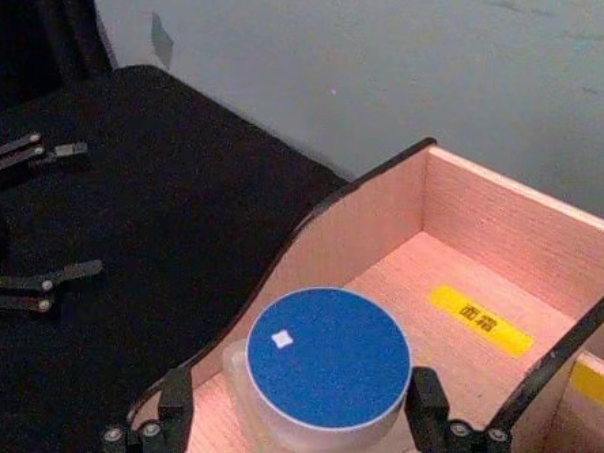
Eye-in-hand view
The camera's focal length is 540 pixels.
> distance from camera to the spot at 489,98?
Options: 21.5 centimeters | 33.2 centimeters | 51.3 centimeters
33.2 centimeters
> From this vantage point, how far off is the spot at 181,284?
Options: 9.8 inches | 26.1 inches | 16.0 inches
16.0 inches
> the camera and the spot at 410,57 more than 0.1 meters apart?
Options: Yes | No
Yes
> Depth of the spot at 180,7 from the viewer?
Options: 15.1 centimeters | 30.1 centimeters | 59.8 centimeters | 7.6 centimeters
59.8 centimeters
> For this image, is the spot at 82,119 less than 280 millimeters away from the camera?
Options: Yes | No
No
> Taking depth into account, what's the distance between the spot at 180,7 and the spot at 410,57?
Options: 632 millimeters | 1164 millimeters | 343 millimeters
343 millimeters
